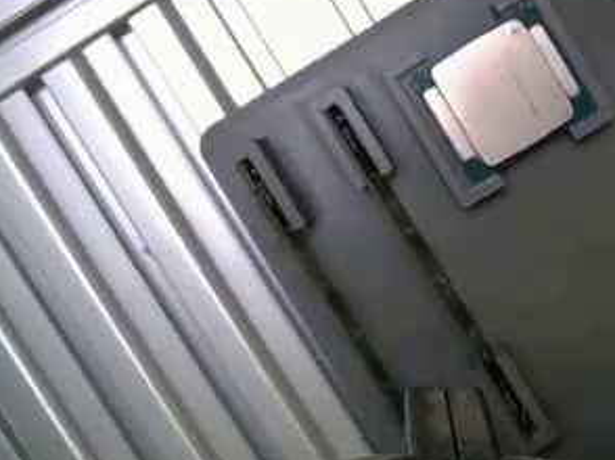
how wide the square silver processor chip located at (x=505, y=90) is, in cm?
4.9 cm
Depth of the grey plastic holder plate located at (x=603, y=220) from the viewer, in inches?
12.0 in
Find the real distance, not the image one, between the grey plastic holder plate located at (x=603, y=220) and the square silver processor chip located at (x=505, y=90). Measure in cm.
6.2 cm
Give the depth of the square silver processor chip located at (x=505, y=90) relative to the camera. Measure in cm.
29.1 cm
